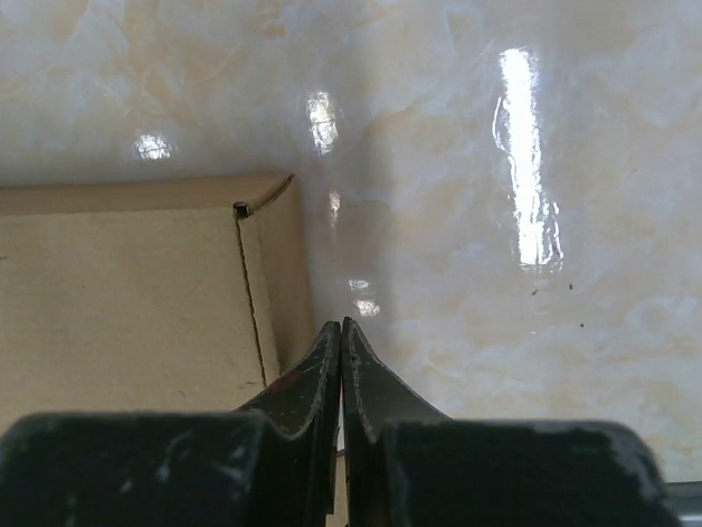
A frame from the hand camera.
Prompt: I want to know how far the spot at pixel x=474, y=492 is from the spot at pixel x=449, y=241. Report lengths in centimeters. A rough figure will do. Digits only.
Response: 14

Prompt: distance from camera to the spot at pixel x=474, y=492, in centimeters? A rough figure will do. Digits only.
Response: 3

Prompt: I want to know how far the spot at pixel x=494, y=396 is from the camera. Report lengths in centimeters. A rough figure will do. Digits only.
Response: 19

